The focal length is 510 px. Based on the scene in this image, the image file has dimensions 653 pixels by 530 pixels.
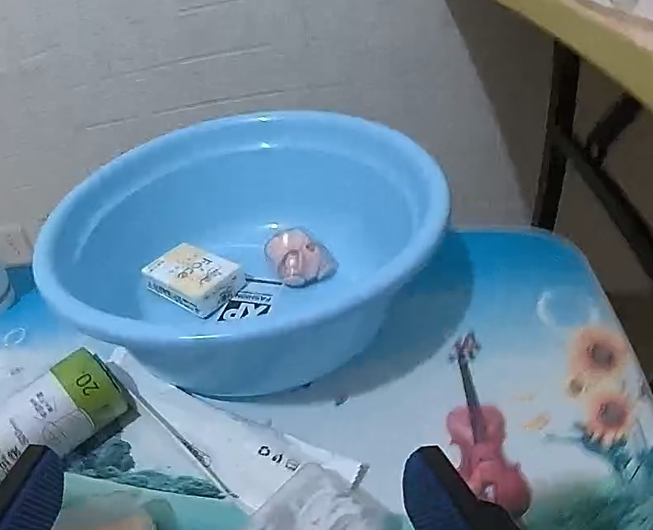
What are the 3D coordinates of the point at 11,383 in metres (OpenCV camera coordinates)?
(-0.229, 0.085, 0.310)

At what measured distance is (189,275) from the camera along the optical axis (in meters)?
0.349

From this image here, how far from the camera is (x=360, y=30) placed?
66.9 cm

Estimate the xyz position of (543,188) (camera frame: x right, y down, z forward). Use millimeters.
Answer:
(328, -117, 704)

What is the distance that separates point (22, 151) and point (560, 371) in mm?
864

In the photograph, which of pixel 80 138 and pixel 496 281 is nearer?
pixel 496 281

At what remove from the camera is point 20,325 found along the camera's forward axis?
0.360 meters

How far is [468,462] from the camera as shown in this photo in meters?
0.249

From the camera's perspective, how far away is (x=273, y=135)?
0.395 m

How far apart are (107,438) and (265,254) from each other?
0.173 meters

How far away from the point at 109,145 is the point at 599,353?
75.6 cm

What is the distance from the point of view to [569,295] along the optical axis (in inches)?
13.55

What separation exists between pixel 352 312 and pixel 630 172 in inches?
19.09

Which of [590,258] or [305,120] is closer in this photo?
[305,120]

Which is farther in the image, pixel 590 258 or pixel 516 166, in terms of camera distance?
pixel 590 258

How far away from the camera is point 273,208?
0.406m

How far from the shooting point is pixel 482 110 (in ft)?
2.442

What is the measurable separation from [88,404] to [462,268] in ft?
0.907

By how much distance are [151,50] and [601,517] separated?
2.475 feet

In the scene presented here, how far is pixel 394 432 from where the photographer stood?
0.268m

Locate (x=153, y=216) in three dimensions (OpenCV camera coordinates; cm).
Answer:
(-13.4, -3.9, 37.6)

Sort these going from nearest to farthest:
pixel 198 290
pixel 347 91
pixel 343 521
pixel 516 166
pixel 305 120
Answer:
pixel 343 521 → pixel 198 290 → pixel 305 120 → pixel 347 91 → pixel 516 166

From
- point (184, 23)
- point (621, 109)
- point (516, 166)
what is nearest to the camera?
point (621, 109)
